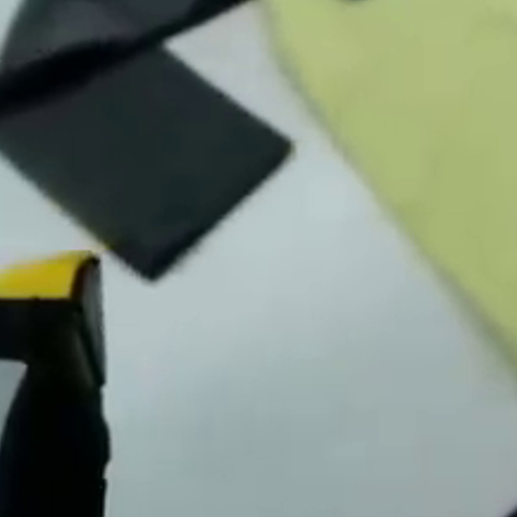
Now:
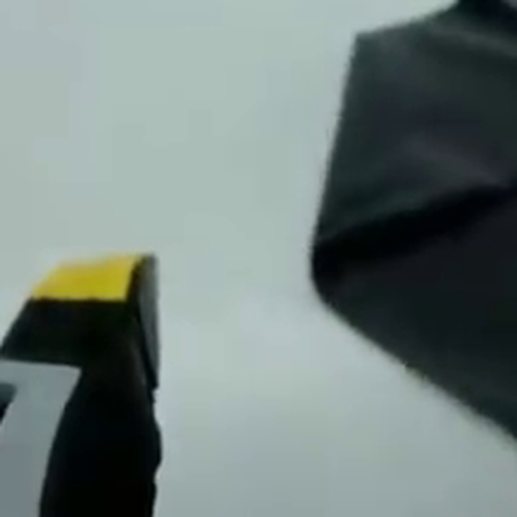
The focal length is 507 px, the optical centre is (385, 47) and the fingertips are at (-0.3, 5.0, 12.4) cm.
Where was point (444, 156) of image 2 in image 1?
[88, 18]
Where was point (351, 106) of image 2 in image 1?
out of view
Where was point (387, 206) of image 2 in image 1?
[27, 58]
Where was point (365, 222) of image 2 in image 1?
[10, 72]
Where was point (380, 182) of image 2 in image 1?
[32, 41]
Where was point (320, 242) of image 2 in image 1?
out of view
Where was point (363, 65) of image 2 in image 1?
out of view
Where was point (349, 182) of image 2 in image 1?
[15, 43]
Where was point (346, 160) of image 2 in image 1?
[19, 28]
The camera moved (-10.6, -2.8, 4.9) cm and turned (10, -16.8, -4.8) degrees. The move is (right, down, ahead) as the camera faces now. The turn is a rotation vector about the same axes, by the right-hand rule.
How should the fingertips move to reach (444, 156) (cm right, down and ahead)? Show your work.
In image 1: (88, 18)
Lens distortion: too large to triangulate
Estimated depth: about 21.5 cm
Right of the camera = (x - centre x) * depth / focal length = (444 - 385) * 21.5 / 507 = 2.5 cm
Down from the camera = (y - centre y) * depth / focal length = (156 - 47) * 21.5 / 507 = 4.6 cm
From the fingertips = (right, down, depth) - fingertips = (2.5, 4.6, 21.5) - (-0.3, 5.0, 12.4) = (2.8, -0.4, 9.1) cm
Is that point where the fingertips would close? no
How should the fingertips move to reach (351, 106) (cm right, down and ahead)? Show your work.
In image 1: out of view, so can't triangulate
Estimated depth: about 23.7 cm
Right of the camera = (x - centre x) * depth / focal length = (351 - 385) * 23.7 / 507 = -1.6 cm
Down from the camera = (y - centre y) * depth / focal length = (106 - 47) * 23.7 / 507 = 2.8 cm
From the fingertips = (right, down, depth) - fingertips = (-1.6, 2.8, 23.7) - (-0.3, 5.0, 12.4) = (-1.3, -2.2, 11.3) cm
Is that point where the fingertips would close? no
